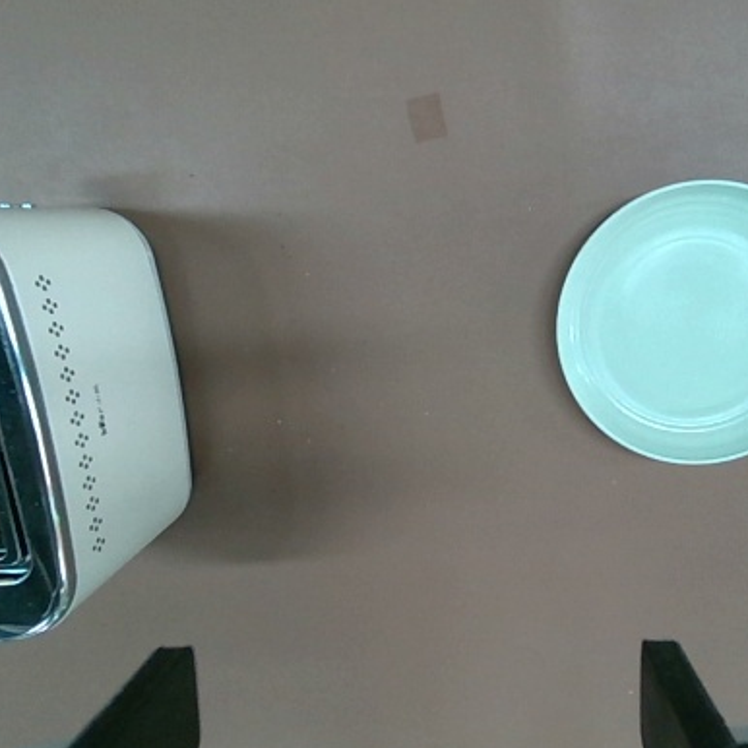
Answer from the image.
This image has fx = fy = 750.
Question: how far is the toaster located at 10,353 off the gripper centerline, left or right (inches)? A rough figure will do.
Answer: left: 9

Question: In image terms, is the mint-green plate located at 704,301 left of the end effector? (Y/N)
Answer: N

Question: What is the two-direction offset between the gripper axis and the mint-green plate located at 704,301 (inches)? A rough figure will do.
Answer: right: 7 and up: 3

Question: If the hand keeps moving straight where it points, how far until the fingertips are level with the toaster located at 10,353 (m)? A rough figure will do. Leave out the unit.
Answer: 0.23

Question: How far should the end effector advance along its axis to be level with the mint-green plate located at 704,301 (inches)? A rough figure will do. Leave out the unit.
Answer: 15

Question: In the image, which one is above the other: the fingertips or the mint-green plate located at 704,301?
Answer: the mint-green plate located at 704,301

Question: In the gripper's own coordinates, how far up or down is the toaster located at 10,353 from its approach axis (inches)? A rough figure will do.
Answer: up: 2

